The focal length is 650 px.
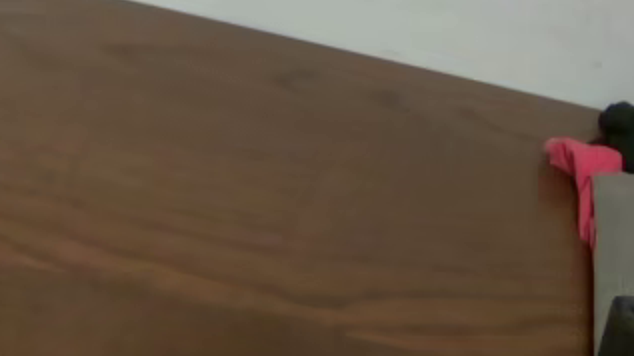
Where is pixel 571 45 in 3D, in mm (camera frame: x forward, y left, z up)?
(595, -230, 122)

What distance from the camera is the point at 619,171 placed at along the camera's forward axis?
0.48 meters

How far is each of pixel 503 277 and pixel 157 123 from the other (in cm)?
24.2

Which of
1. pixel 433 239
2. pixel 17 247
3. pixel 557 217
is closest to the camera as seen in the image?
pixel 17 247

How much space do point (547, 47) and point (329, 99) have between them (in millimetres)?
221

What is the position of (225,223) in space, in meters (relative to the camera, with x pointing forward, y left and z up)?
(0.374, 0.053, -0.025)

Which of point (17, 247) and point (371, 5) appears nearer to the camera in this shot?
point (17, 247)

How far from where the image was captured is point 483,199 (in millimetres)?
461

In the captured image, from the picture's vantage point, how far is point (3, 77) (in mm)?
435

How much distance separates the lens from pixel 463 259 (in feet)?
1.32

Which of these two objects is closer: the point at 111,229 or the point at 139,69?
the point at 111,229

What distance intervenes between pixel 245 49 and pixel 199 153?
171 mm

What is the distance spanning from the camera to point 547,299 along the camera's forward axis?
39.3 centimetres

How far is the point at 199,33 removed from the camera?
0.56 meters

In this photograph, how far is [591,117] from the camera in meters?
0.62

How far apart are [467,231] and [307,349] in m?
0.15

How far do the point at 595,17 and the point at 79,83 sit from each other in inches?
17.40

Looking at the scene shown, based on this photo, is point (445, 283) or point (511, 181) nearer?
point (445, 283)

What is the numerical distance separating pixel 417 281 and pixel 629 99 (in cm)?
36.9

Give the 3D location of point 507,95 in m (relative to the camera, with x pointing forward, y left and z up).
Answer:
(0.613, -0.177, 0.078)

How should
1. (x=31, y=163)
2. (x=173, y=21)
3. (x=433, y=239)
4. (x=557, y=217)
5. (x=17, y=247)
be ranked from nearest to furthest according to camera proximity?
(x=17, y=247) < (x=31, y=163) < (x=433, y=239) < (x=557, y=217) < (x=173, y=21)

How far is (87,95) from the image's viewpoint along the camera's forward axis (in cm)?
44.2

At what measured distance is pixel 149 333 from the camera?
0.30 metres
